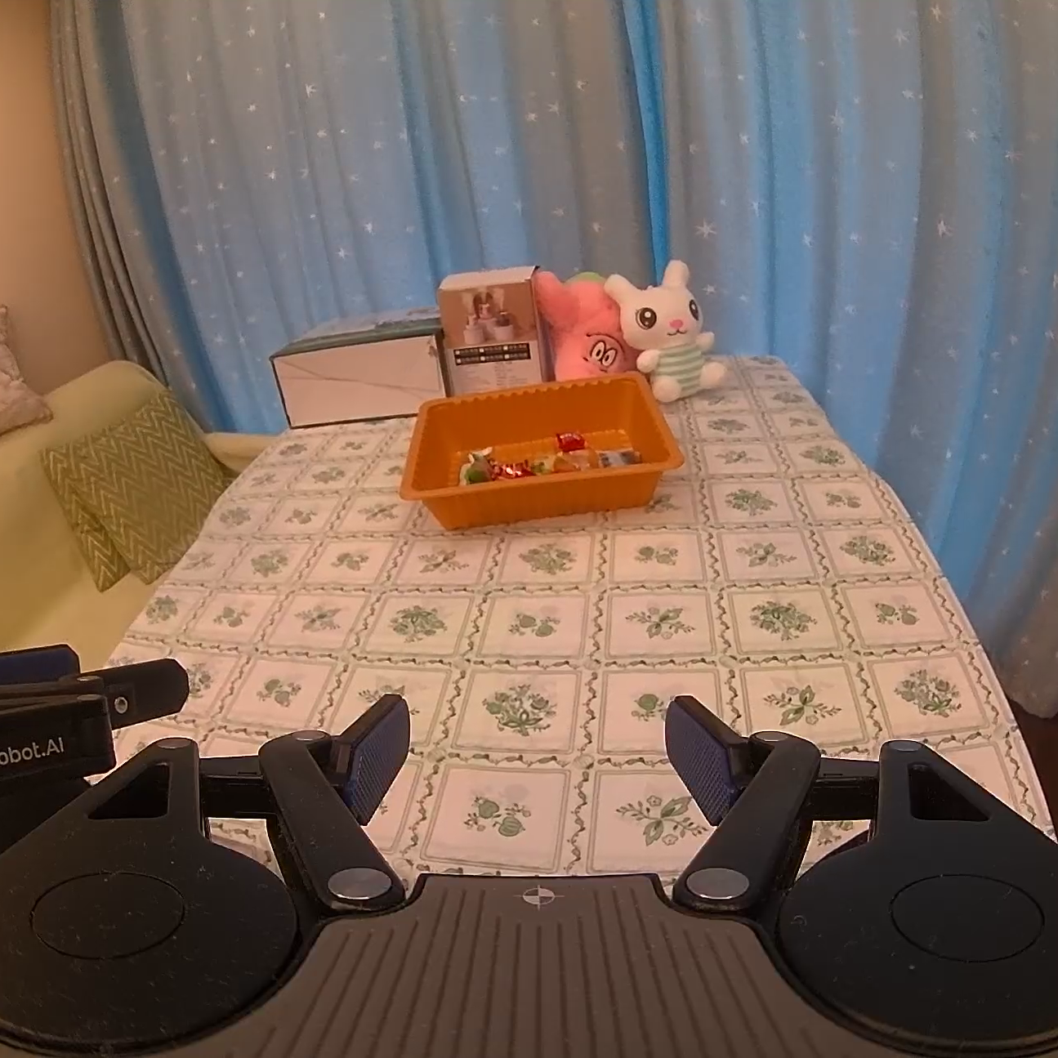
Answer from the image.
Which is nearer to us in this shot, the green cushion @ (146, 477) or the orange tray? orange tray
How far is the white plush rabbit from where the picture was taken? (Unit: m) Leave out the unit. 0.755
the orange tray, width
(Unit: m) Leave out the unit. 0.275
